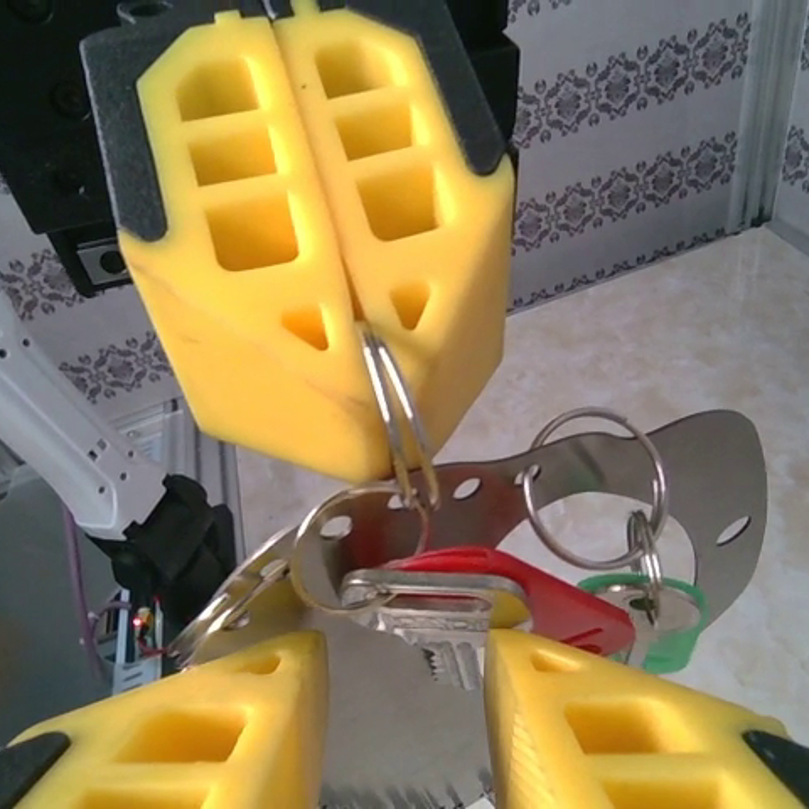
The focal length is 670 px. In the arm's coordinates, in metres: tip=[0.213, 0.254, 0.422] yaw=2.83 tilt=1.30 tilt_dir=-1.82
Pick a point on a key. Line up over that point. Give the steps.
Key: pixel (427, 595)
Going straight down, the gripper lands: below the picture
Error right in the picture ≈ 0.003 m
Error up in the picture ≈ 0.009 m
Picture right, in the arm's axes = (cos(yaw), sin(yaw)) = (cos(2.83), sin(2.83)) = (-0.952, 0.307)
Picture up, in the arm's axes = (-sin(yaw), cos(yaw)) = (-0.307, -0.952)
Move = error right · picture right + error up · picture up = 0.003 · (-0.952, 0.307) + 0.009 · (-0.307, -0.952) = (-0.006, -0.008) m
Goal = tip + move = (0.213, 0.254) + (-0.006, -0.008) = (0.207, 0.246) m
Distance to move = √((-0.006)² + (-0.008)²) = 0.010 m
Lined up to begin with (within 0.02 m)? 0.010 < 0.02, so yes
